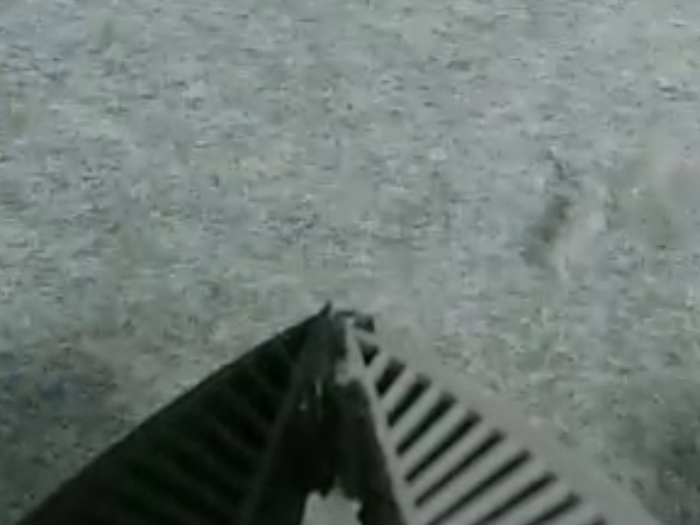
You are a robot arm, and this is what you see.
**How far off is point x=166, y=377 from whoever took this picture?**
Point x=166, y=377 has a depth from the camera of 23.9 cm.

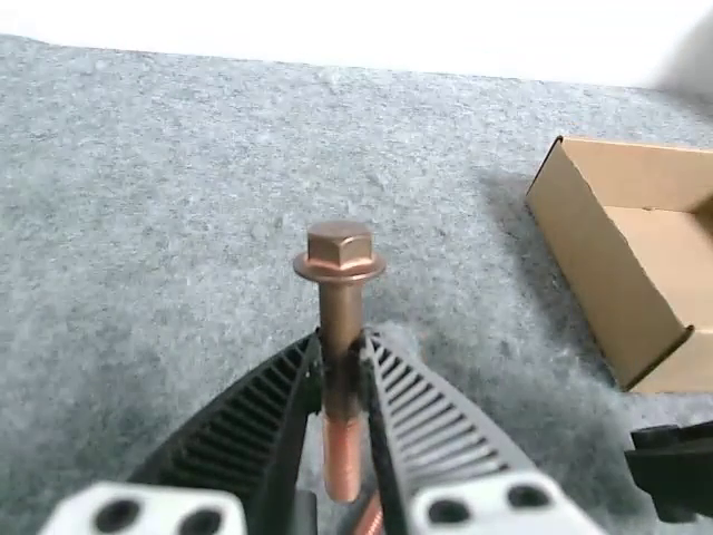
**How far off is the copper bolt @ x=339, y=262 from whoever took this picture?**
The copper bolt @ x=339, y=262 has a depth from the camera of 11.3 cm.

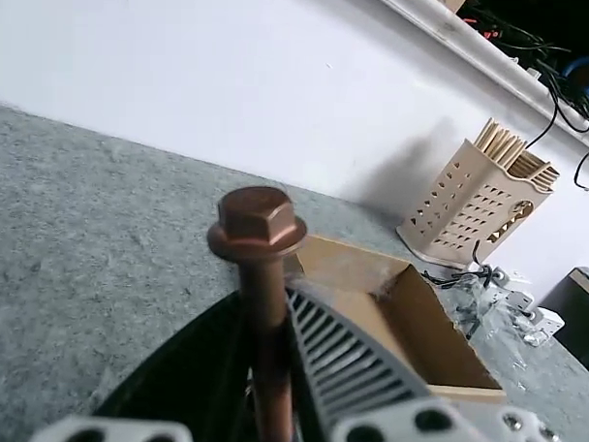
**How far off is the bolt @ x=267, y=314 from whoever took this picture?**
The bolt @ x=267, y=314 has a depth from the camera of 10.3 cm.

